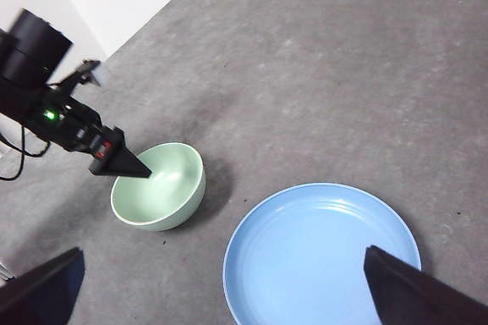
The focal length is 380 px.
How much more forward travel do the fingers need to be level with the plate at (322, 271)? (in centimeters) 23.5 centimetres from the fingertips.
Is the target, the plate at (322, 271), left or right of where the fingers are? The plate at (322, 271)? right.
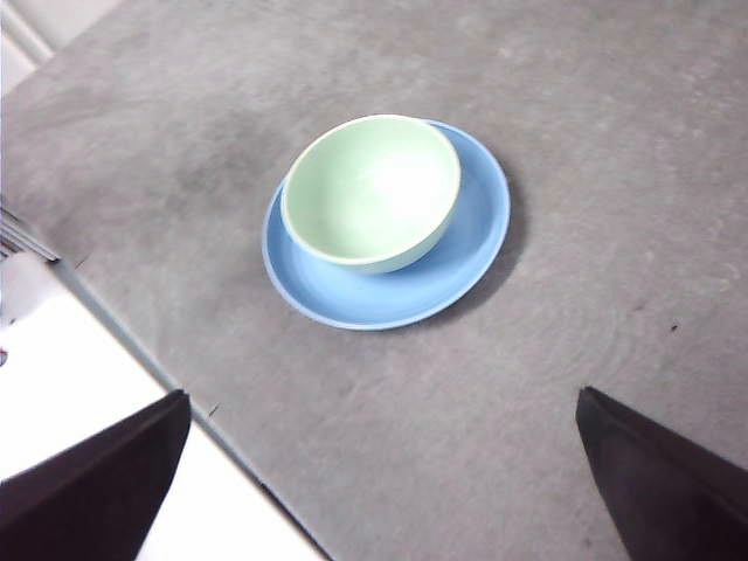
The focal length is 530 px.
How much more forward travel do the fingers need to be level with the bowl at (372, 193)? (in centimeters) 33.4 centimetres from the fingertips.
